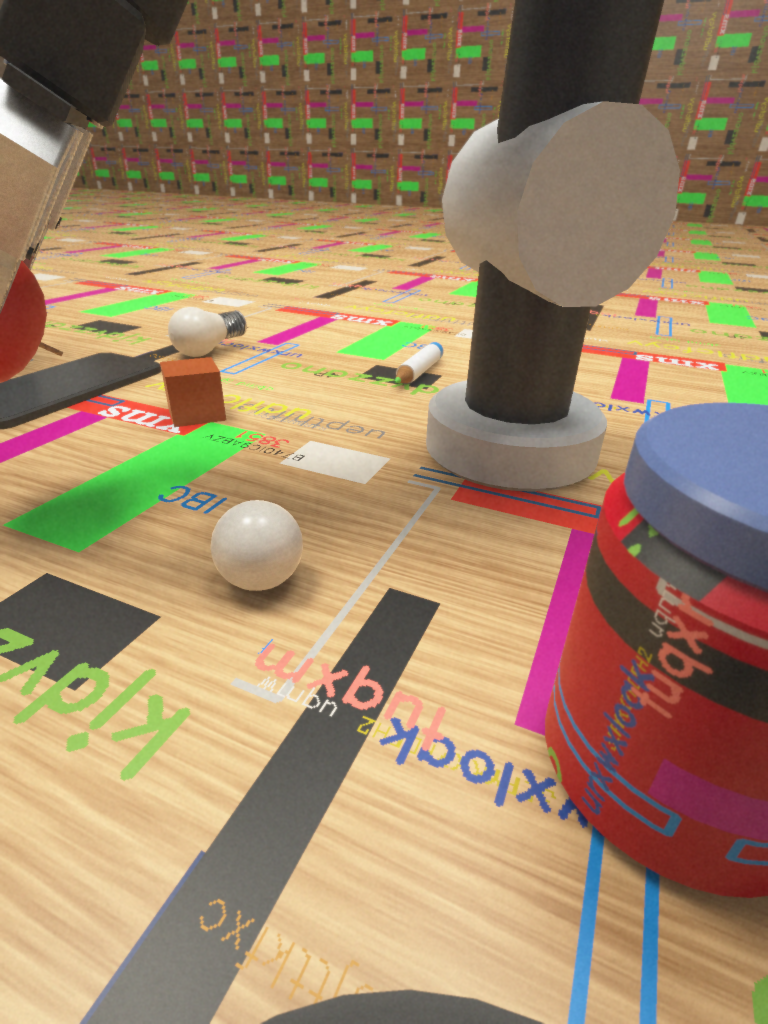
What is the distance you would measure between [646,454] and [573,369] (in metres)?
0.220

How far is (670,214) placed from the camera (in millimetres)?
276

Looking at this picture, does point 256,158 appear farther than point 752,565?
Yes

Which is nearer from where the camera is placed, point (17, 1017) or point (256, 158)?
point (17, 1017)

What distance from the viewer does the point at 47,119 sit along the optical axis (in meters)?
0.190

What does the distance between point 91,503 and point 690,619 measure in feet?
0.988

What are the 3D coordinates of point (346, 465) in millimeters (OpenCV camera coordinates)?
(-24, -30, 359)

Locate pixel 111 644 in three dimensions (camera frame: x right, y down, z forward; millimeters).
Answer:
(-108, 53, 221)

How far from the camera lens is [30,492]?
320 mm

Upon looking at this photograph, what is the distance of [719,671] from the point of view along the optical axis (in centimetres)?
11.4

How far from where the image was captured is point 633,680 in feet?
0.433

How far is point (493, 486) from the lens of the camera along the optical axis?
0.337m

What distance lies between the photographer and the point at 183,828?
16.1cm

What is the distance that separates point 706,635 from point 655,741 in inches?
1.36

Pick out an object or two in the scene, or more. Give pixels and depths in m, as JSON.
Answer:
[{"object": "ball", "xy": [256, 545], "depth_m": 0.228}, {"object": "marker", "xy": [419, 363], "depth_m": 0.500}]

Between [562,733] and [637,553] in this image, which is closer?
[637,553]

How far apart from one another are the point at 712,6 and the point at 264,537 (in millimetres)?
2871

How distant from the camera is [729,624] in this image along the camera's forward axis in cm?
10.9
